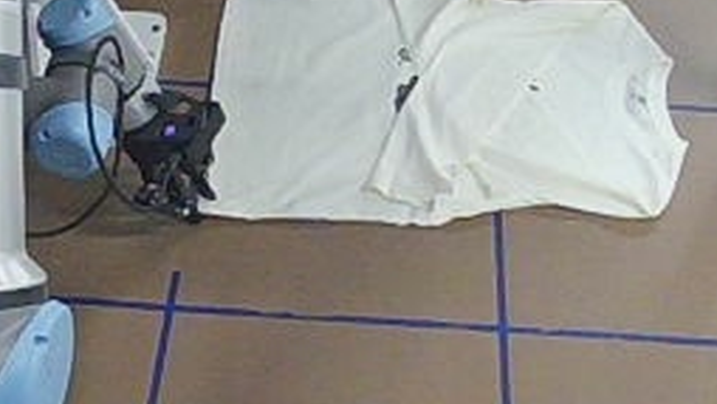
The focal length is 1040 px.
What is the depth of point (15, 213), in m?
0.73
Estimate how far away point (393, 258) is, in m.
1.30
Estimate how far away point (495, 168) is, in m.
1.38
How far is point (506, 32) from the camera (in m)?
1.54
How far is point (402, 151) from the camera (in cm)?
139.5
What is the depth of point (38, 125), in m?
1.02
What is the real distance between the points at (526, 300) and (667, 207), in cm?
25.0
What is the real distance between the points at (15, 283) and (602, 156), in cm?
92.6
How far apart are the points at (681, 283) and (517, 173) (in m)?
0.25
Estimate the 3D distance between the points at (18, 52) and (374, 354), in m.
0.61
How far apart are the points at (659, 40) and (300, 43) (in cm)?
52.8
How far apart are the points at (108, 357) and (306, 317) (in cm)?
23.6
